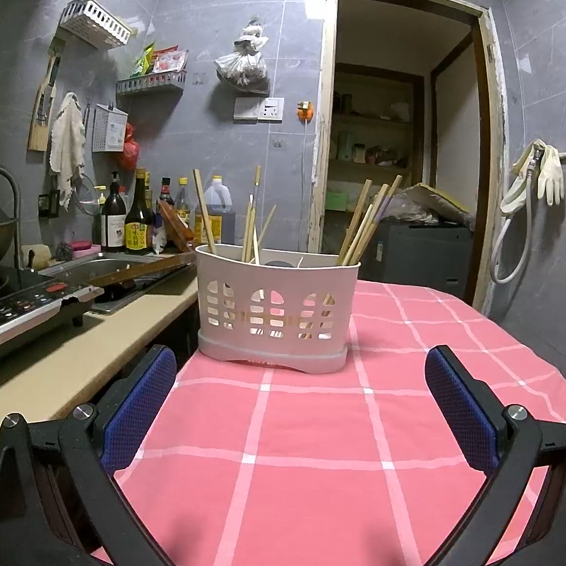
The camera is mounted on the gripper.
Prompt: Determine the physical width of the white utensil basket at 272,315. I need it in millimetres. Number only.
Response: 174

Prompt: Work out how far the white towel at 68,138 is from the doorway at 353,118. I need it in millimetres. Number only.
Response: 2003

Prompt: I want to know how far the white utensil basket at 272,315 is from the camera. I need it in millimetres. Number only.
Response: 312

